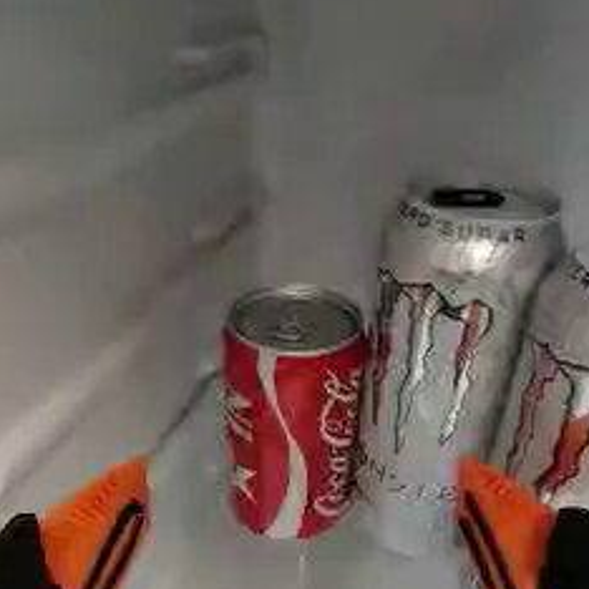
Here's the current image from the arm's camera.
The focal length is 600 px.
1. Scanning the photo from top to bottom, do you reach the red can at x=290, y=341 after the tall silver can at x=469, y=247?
Yes.
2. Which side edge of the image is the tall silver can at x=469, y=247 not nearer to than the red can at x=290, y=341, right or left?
Left.
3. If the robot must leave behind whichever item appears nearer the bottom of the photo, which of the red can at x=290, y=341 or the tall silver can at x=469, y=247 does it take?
The tall silver can.
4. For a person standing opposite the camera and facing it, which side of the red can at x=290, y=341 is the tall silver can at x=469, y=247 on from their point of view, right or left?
Left.
